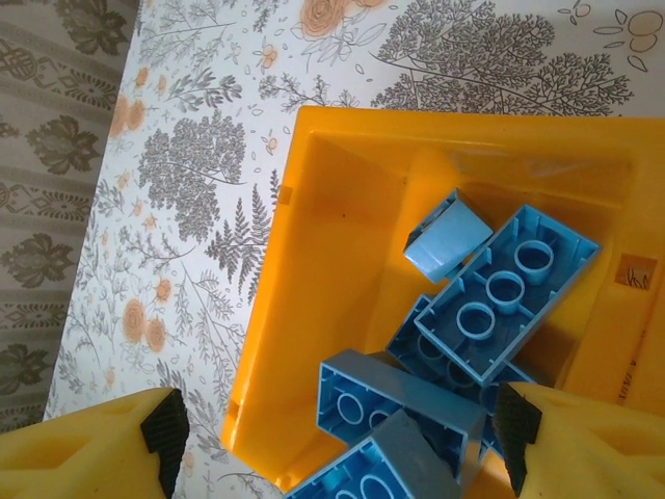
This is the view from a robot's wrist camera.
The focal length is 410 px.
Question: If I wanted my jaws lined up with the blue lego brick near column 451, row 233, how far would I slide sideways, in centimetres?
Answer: Should be 4.5 centimetres right.

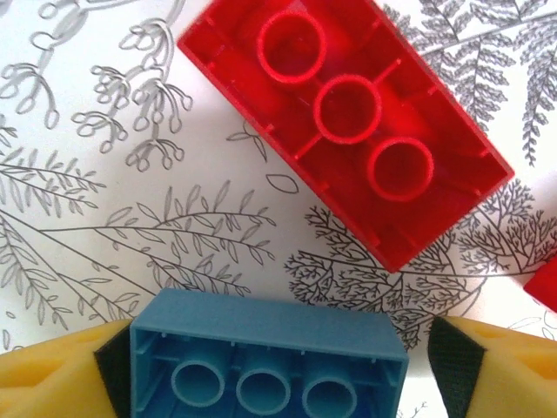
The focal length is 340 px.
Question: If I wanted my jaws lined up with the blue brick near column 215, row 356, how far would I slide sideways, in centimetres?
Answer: Should be 1.8 centimetres left.

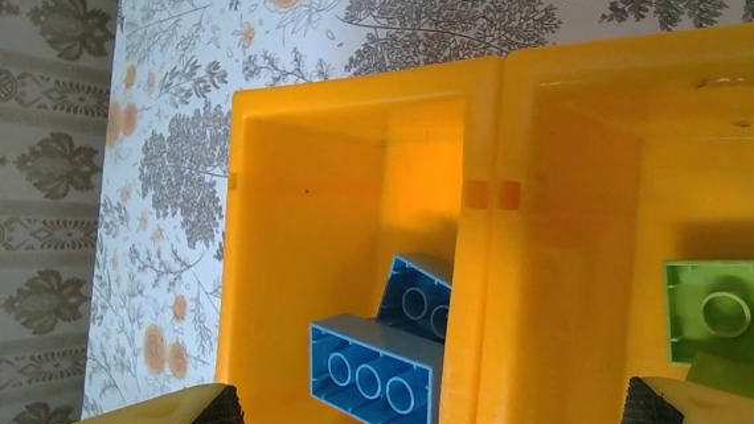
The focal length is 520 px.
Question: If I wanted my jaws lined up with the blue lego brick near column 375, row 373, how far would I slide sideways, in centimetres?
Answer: Should be 1.9 centimetres left.

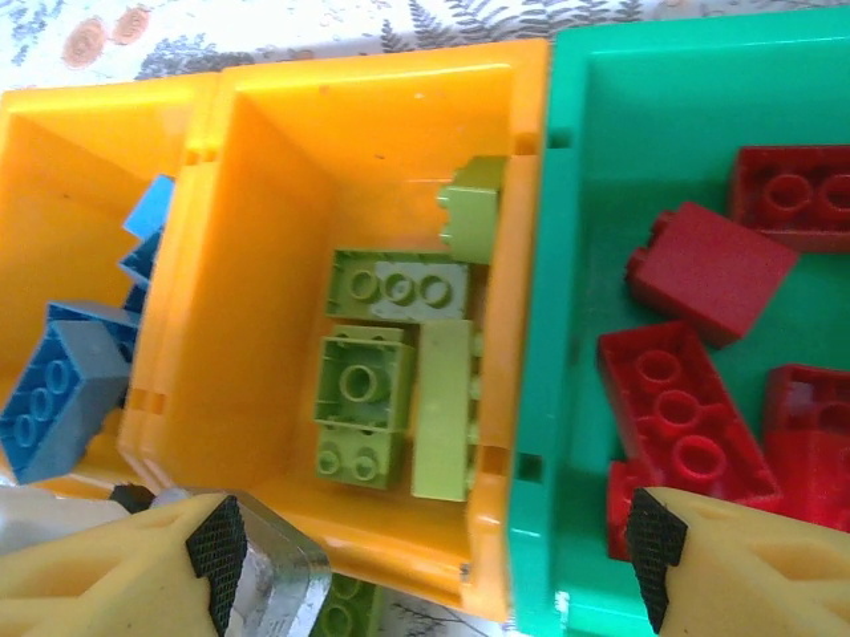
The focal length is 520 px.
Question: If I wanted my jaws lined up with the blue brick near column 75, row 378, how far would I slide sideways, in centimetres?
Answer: Should be 13.2 centimetres left.

